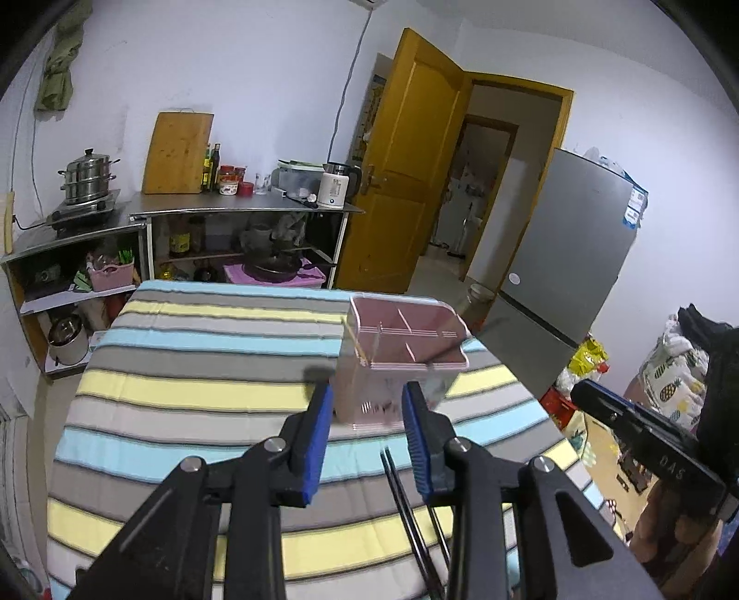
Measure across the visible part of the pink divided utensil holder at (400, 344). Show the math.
Physical span ~ 16.9 cm
Opposite edges: (397, 423), (404, 298)
Span in pixels = sqrt((404 - 397)**2 + (423 - 298)**2) = 125 px
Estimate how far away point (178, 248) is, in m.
1.20
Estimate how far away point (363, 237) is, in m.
1.78
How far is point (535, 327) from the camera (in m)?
1.16
